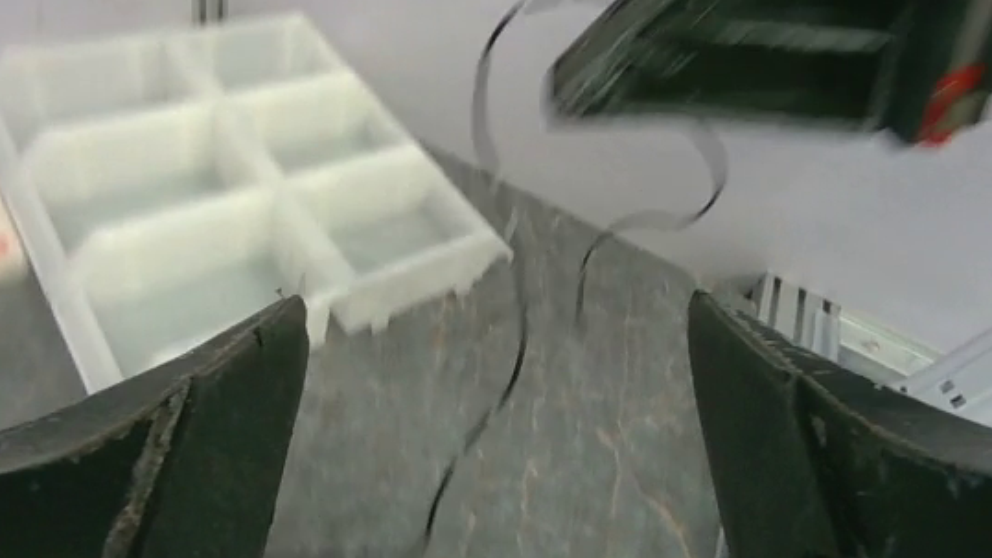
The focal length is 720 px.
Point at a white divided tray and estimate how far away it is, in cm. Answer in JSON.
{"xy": [197, 175], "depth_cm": 67.6}
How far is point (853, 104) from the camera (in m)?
0.18
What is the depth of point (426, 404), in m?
0.58
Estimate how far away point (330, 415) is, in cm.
55.3
